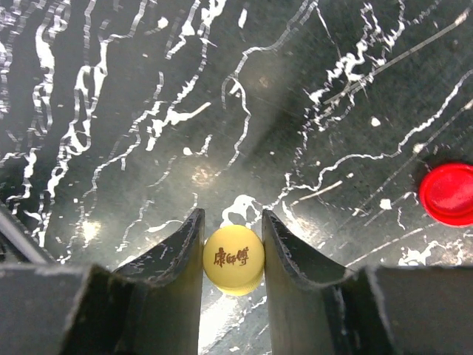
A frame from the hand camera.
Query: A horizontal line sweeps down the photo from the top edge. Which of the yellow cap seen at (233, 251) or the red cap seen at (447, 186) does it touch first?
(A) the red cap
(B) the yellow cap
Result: (A) the red cap
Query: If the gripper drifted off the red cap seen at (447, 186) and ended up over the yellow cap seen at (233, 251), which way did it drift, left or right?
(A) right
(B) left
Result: (B) left
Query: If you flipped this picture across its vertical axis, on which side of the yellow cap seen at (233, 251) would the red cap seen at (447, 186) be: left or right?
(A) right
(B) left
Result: (B) left
